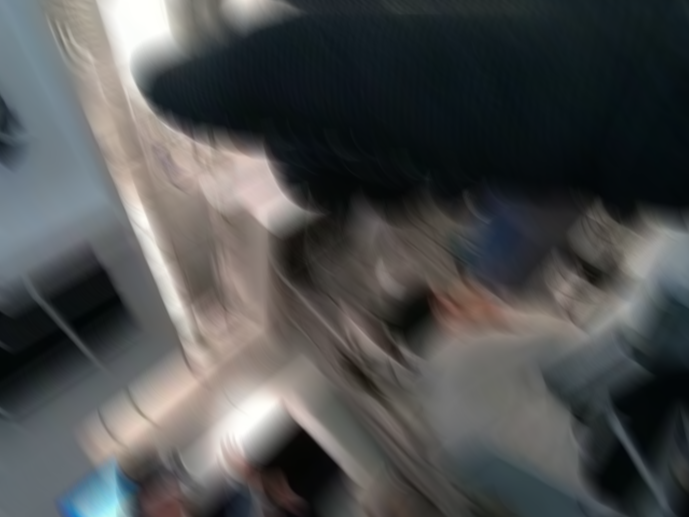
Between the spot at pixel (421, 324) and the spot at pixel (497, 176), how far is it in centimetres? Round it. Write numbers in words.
one hundred twenty-four centimetres
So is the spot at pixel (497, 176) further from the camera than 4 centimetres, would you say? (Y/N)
Y
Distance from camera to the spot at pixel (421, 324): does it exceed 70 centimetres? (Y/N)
Y
